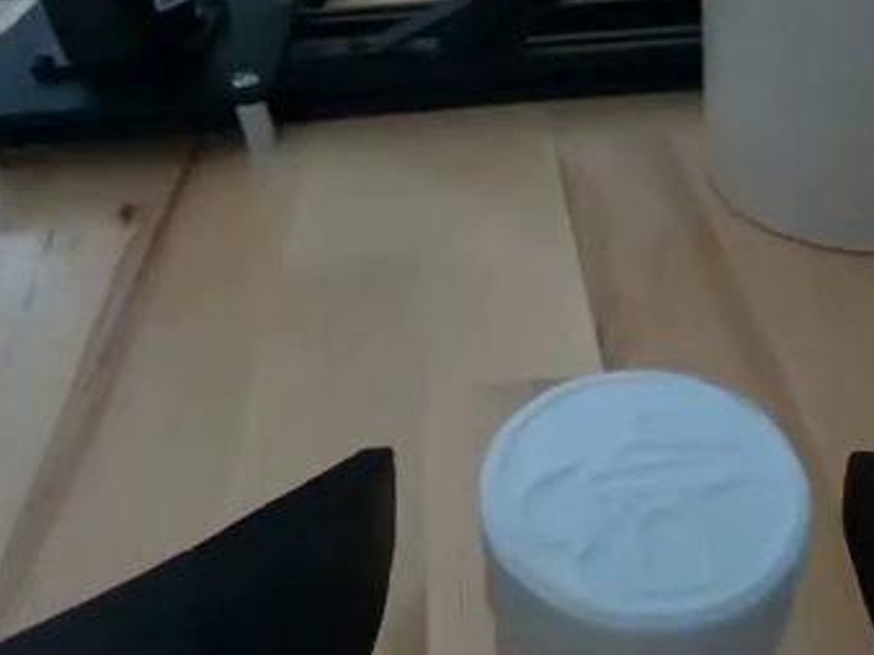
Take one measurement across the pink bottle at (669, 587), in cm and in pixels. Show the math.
True size ≈ 3.4 cm
Edge pixels: (488, 587), (797, 587)
Size in pixels = 797 − 488 = 309 px
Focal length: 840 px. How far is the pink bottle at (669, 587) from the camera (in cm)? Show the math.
Distance from the camera = focal length × true size / size in pixels = 840 × 3.4 / 309 = 9.2 cm
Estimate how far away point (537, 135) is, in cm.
33.5
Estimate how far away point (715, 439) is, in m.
0.101
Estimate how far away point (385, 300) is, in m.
0.253
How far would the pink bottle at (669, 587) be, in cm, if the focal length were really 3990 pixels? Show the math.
Distance from the camera = focal length × true size / size in pixels = 3990 × 3.4 / 309 = 43.9 cm
